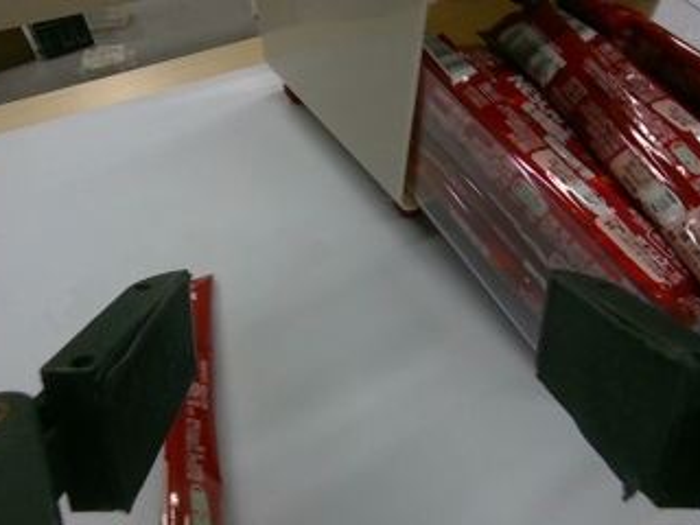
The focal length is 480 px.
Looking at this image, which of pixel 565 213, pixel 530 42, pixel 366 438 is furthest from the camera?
pixel 530 42

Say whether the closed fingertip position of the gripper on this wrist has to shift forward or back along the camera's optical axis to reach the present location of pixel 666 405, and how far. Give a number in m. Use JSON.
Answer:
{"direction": "back", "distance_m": 0.044}

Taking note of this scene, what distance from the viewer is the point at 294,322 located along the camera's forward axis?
190 mm

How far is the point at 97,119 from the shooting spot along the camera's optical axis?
288 mm

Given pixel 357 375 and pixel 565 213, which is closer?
pixel 565 213

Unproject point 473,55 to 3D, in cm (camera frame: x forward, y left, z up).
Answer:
(21.1, -5.4, 9.1)

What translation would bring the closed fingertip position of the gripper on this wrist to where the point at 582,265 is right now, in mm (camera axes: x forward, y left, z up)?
(23, -60, 6)

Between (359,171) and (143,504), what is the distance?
0.588 ft

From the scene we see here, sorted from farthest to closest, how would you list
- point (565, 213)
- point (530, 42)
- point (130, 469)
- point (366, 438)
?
point (530, 42) → point (366, 438) → point (565, 213) → point (130, 469)

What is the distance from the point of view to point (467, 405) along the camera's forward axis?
168mm

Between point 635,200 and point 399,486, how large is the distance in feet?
0.409

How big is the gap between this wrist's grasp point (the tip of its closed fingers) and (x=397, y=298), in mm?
87

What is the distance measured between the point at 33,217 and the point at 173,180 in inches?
2.79

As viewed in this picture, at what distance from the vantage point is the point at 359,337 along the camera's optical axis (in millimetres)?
185

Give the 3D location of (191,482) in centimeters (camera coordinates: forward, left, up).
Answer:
(14.2, 4.9, -6.7)

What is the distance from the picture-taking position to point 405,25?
0.157 m

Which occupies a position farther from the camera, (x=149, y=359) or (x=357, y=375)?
(x=357, y=375)

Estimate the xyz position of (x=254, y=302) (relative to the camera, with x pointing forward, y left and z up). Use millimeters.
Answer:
(196, 40, -17)

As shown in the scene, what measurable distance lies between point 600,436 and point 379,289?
0.124 meters

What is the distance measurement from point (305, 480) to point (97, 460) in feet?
0.332

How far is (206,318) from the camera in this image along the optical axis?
0.605 ft

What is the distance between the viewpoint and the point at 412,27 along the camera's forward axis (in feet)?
0.507

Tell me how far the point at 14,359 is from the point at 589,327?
0.197 metres

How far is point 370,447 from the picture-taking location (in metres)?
0.157

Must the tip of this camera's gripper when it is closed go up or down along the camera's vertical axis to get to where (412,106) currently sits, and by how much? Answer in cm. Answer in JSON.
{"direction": "up", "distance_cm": 6.3}

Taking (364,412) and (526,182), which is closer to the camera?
(526,182)

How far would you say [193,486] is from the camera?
0.142 meters
